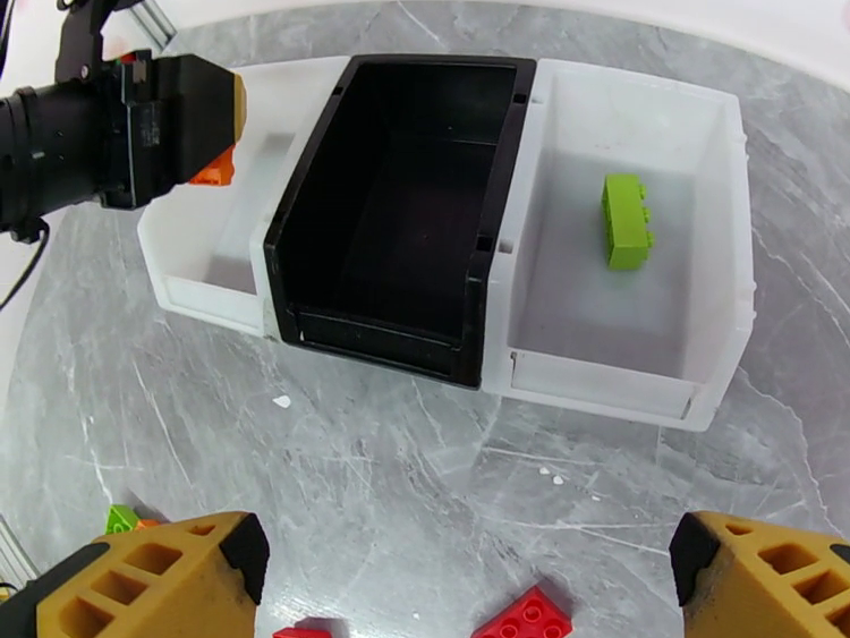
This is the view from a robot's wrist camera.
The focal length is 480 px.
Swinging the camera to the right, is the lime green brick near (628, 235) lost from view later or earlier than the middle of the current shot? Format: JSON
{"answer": "later"}

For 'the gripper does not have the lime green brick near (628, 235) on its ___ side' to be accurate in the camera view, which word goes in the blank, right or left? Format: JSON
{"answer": "left"}

